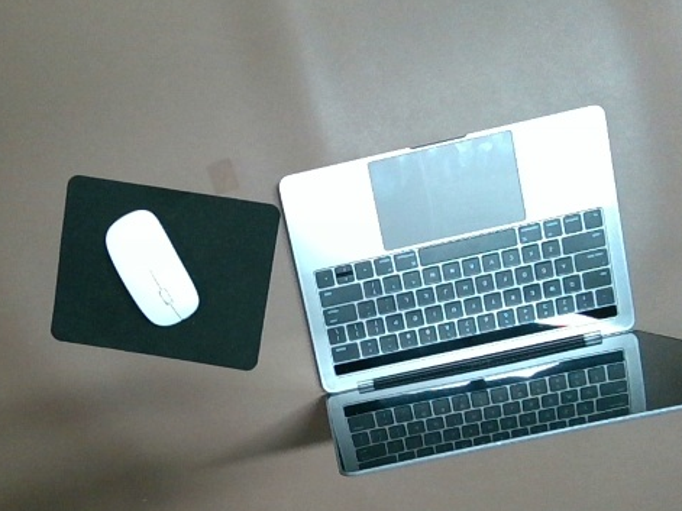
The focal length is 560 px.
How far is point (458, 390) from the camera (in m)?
0.47
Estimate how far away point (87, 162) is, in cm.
53.3
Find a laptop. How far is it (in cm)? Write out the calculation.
Position in the image: (461, 264)
Endpoints: (309, 327), (625, 256)
Size in the image = sqrt((625 - 309)^2 + (327 - 256)^2) = 324 px
Real size: about 30.1 cm
Distance from the camera = focal length * real size / size in the image = 560 * 30.1 / 324 = 52.0 cm
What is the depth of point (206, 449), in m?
0.56
